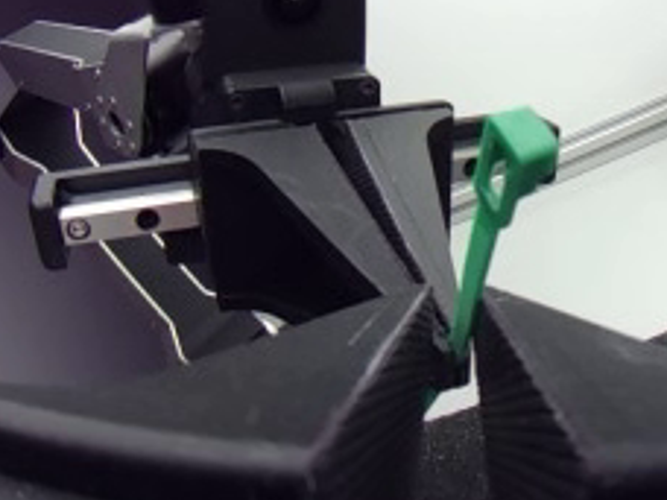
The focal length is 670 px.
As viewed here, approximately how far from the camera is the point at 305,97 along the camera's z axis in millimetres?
183

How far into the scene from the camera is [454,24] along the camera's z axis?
753 mm

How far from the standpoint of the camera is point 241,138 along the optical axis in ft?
0.530

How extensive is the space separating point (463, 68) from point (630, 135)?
22.7 cm

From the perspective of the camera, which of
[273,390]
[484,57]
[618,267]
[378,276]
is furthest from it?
[484,57]

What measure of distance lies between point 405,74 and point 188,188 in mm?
651

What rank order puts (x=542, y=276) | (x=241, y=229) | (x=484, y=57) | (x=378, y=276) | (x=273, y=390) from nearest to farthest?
(x=273, y=390), (x=378, y=276), (x=241, y=229), (x=542, y=276), (x=484, y=57)

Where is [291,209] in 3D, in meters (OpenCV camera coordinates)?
(-0.010, -0.009, 0.149)

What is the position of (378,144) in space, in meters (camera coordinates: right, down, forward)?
(0.011, -0.026, 0.166)

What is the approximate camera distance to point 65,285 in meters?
1.862

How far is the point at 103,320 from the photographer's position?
1.971 m

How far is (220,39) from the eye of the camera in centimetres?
18.6

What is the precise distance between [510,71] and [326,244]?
70.1 cm

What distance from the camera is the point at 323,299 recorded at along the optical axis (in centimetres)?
17.2

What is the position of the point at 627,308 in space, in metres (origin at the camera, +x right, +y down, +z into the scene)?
(0.254, 0.058, 0.544)

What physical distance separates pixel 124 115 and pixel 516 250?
52.8 cm

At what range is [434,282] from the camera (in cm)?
13.2

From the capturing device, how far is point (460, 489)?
1.514 ft

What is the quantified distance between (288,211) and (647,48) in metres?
0.745

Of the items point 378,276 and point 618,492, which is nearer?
point 618,492

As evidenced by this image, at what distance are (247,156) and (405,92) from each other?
0.675m

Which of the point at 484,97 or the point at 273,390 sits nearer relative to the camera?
the point at 273,390

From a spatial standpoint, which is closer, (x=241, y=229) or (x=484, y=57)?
(x=241, y=229)
